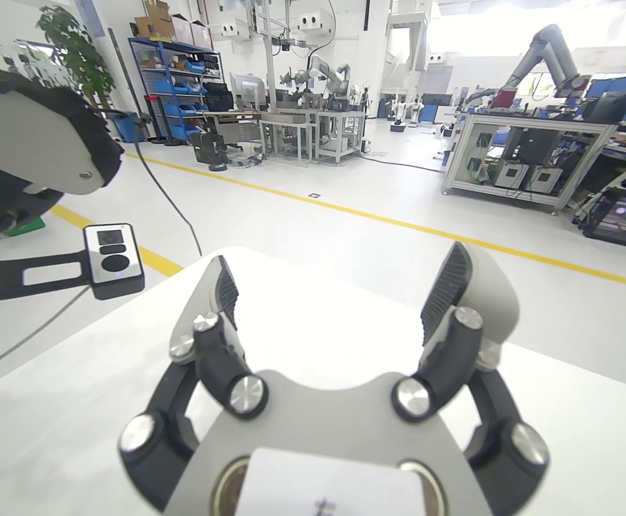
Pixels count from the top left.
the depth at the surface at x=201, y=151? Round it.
About 11 ft.
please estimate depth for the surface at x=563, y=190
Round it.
About 8 ft.
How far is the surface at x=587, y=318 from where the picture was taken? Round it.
About 4 ft.
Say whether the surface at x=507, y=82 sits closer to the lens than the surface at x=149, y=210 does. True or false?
False.
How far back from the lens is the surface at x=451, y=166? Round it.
About 9 ft.
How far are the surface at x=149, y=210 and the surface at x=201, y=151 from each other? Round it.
About 6 ft.
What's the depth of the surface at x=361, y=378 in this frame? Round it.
About 1 ft.
